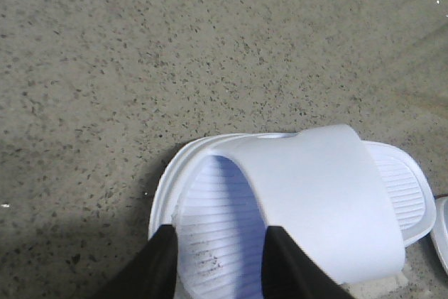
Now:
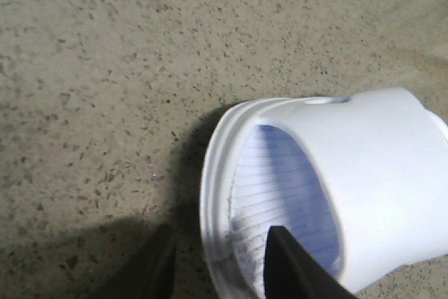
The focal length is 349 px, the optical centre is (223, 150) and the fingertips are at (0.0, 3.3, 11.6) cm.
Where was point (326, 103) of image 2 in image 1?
[278, 137]
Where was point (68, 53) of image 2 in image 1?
[83, 99]
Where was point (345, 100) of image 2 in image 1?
[294, 135]
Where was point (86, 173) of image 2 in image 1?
[91, 190]
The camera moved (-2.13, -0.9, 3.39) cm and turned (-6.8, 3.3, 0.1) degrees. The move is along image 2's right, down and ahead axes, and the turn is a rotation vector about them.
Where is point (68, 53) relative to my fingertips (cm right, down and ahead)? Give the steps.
In image 1: (83, 99)
Lens distortion: small
With the camera's turn undone = (83, 99) rotated by (6.8, -3.3, -0.1) degrees = (55, 54)
Parallax in x = 55 - 68 = -13 px
Pixels from centre = 55 - 223 = -168 px
Depth = (focal length * move right - pixels from centre * move ahead) / parallax = (349 * (-2.13) - (-168) * 3.39) / (-13) = (-743.37 - (-569.52)) / (-13) = -173.85 / (-13) = 13.4 cm
Right of the camera = (x - centre x) * depth / focal length = (68 - 223) * 13.4 / 349 = -6.0 cm
Down from the camera = (y - centre y) * depth / focal length = (53 - 150) * 13.4 / 349 = -3.7 cm
Offset = (right, down, depth) - fingertips = (-6.0, -3.7, 13.4) - (0.0, 3.3, 11.6) = (-6.0, -7.0, 1.8) cm
Would closing now pinch that exact spot? no
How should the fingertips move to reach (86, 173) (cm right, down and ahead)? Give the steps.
In image 1: (91, 190)
Lens distortion: small
With the camera's turn undone = (91, 190) rotated by (6.8, -3.3, -0.1) degrees = (68, 149)
Parallax in y = 149 - 173 = -24 px
Pixels from centre = 149 - 150 = -1 px
Depth = (focal length * move down - pixels from centre * move ahead) / parallax = (349 * (-0.9) - (-1) * 3.39) / (-24) = (-314.1 - (-3.39)) / (-24) = -310.71 / (-24) = 12.9 cm
Right of the camera = (x - centre x) * depth / focal length = (86 - 223) * 12.9 / 349 = -5.1 cm
Down from the camera = (y - centre y) * depth / focal length = (173 - 150) * 12.9 / 349 = 0.9 cm
Offset = (right, down, depth) - fingertips = (-5.1, 0.9, 12.9) - (0.0, 3.3, 11.6) = (-5.1, -2.4, 1.3) cm
Would closing now pinch that exact spot? no
